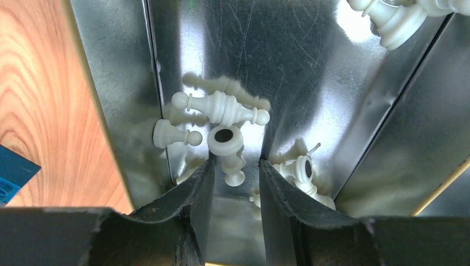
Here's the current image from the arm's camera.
Lateral offset direction of the white pawn near (168, 135) relative to the TCP: left or right? Tell me briefly. Answer: With the gripper as reference, the white pawn near (168, 135) sits to the left.
what is distance of the white pawn near (168, 135) to the camera
Give it in millimeters. Tell me briefly. Answer: From where the picture was taken, the white pawn near (168, 135) is about 124 mm away.
